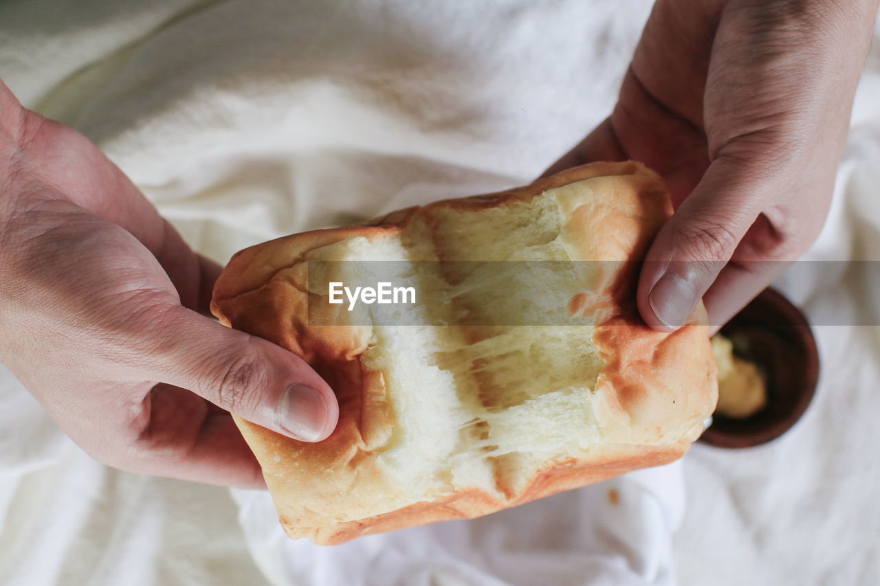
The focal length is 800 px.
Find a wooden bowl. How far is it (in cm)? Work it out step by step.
Pixel: (778, 366)
Opposite edges: (753, 445), (785, 299)
Apparent span = √((785 − 753)² + (445 − 299)²) = 149 px
Actual span ≈ 6.3 cm
Distance from the camera = focal length × actual span ÷ apparent span = 800 × 6.3 ÷ 149 = 33.8 cm
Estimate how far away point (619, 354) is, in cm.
21.9
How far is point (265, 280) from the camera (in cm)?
21.7
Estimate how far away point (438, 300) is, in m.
0.23
